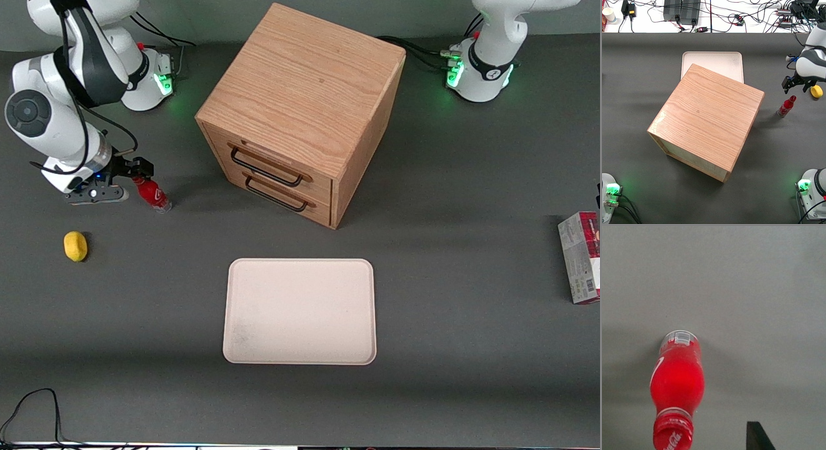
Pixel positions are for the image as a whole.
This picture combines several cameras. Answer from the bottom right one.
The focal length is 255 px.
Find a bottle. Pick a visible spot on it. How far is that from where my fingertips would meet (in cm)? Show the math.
Where the fingertips would meet: pixel (668, 426), depth ≈ 15.5 cm
Bottle: pixel (676, 385), depth ≈ 20.7 cm
Forward = object depth - fingertip depth = 20.7 - 15.5 = 5.2 cm
Right of the fingertips ≈ 0.3 cm
Down from the fingertips ≈ -1.6 cm
Straight-line distance = √(forward² + right² + down²) = √(5.2² + 0.3² + (-1.6)²) = 5.4 cm
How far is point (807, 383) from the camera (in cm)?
36.3
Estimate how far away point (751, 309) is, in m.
0.328
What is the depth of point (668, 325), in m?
0.331
